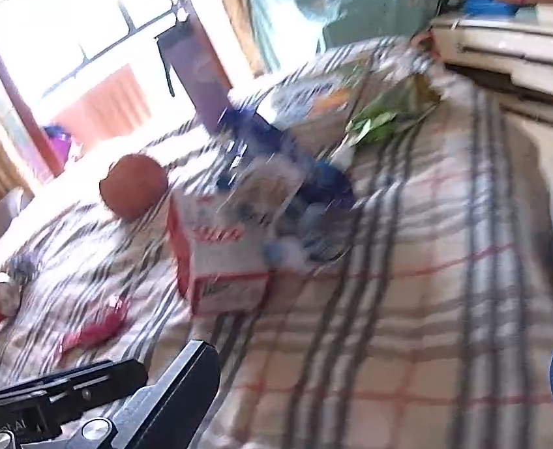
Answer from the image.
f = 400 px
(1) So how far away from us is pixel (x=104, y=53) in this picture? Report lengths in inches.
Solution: 137.8
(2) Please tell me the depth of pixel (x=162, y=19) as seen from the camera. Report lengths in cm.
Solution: 353.8
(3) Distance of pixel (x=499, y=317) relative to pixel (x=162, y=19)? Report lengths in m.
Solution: 4.176
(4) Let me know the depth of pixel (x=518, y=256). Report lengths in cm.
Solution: 16.3
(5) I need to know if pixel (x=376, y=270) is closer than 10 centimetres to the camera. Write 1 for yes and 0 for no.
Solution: 0
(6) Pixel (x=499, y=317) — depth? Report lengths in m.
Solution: 0.149
